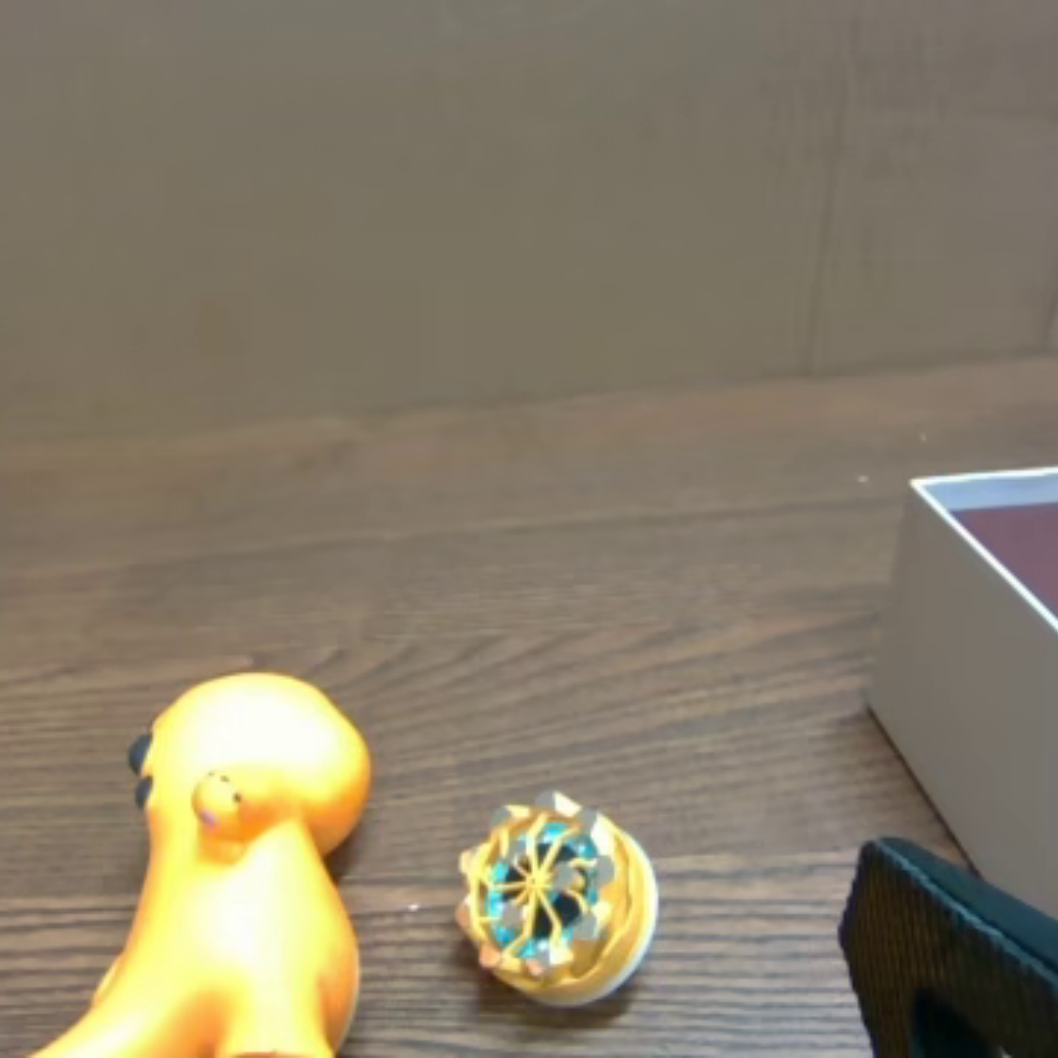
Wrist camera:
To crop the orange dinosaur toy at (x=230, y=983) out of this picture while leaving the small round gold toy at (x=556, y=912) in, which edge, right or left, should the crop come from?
left

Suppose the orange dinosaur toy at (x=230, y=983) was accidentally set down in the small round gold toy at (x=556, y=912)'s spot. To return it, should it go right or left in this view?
left

